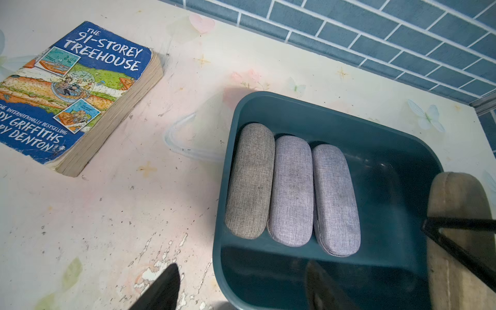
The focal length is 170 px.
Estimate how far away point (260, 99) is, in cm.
24.6
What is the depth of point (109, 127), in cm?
23.7
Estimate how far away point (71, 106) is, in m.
0.22
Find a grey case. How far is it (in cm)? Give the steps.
Location: (249, 183)
Opposite edges: (244, 238), (257, 123)
Apparent size = √((257 − 244)² + (238 − 123)²) = 116 px
Physical size ≈ 15.7 cm
Depth = focal length × physical size ÷ apparent size = 170 × 15.7 ÷ 116 = 23.0 cm
